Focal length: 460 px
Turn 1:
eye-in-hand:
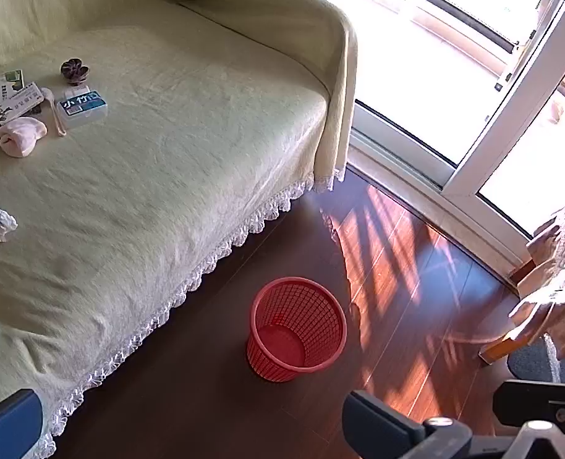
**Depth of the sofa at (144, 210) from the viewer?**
0.717 m.

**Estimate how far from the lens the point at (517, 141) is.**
1.210 m.

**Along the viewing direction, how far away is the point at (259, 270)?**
1.161 m.

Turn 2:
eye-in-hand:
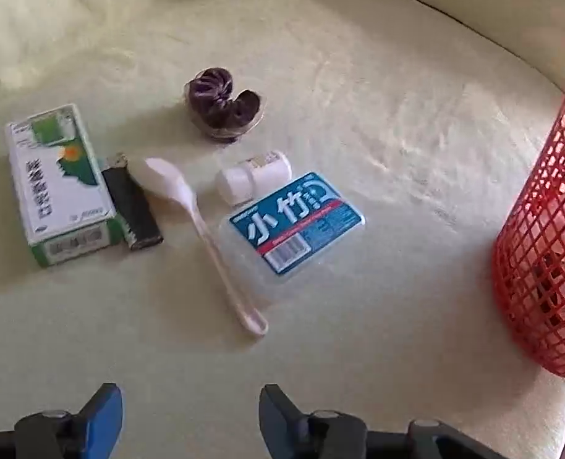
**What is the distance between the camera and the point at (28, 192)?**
0.258 m.

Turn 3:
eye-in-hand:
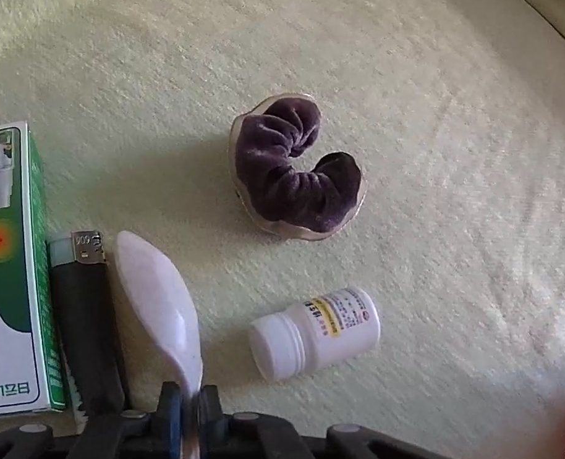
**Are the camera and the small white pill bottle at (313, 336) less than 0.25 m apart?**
Yes.

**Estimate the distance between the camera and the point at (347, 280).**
0.203 m.

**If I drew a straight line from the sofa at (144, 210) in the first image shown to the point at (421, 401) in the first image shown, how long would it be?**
0.809 m.

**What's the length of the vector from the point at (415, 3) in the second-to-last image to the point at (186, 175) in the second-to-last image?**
0.448 m.

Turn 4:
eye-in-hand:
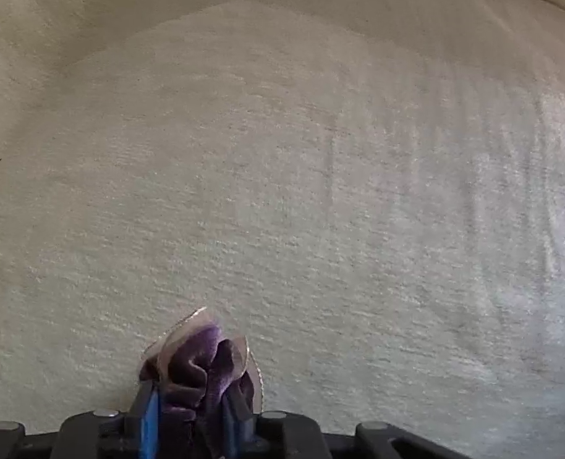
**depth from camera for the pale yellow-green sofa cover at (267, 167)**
0.235 m.

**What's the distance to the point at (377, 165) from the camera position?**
0.241 m.

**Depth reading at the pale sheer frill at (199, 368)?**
0.141 m.

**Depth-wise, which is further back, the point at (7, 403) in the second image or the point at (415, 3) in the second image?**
The point at (415, 3) in the second image.

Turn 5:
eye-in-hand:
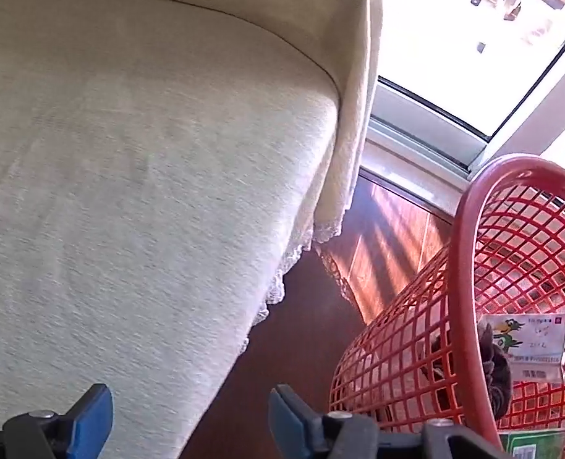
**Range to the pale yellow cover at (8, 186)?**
0.331 m.

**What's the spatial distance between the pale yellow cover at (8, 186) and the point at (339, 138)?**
0.364 m.

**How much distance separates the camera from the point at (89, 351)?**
0.296 m.

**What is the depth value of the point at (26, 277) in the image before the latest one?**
0.200 m.

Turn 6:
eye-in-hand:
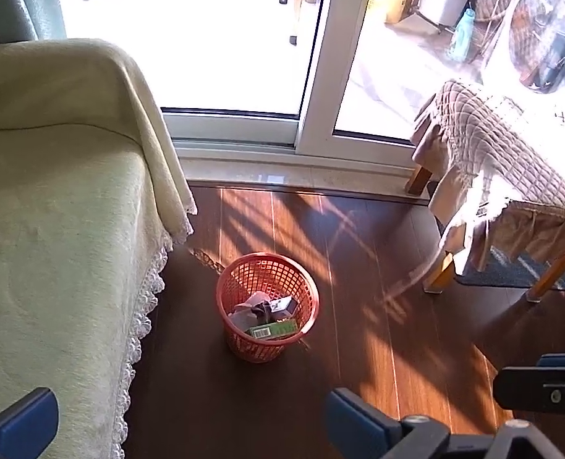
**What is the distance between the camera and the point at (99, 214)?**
0.704 m.

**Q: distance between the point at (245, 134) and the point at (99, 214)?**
0.667 m.

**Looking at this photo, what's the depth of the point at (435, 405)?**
1.017 m.

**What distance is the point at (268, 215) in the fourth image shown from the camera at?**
0.222 m.

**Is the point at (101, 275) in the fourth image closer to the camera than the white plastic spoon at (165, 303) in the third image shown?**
No.

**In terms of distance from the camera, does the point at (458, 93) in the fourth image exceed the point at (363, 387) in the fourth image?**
Yes.

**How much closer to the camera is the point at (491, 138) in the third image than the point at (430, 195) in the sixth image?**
1.138 m.

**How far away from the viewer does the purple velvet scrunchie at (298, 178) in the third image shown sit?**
0.176 m.

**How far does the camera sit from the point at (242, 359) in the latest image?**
0.995 m.

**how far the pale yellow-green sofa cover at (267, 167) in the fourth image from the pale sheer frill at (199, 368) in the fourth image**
0.121 m.

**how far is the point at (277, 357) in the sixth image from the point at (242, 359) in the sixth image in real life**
0.079 m.

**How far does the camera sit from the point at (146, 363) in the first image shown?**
0.950 m.

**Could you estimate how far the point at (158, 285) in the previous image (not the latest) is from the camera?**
0.338 m.

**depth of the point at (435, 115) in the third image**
0.263 m.

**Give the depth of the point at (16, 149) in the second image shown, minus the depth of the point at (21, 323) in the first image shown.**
-0.289 m.

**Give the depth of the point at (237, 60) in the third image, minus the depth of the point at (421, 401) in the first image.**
-0.847 m.

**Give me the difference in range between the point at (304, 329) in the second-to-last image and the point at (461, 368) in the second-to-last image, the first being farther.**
0.549 m.

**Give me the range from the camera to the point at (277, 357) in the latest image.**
1.013 m.

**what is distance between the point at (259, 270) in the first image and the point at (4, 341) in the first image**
0.699 m.

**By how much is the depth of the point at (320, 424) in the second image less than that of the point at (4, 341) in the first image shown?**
0.439 m.

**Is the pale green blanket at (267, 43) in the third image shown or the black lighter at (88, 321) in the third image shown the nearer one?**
The black lighter.

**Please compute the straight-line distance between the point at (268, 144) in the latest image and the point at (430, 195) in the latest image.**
0.517 m.

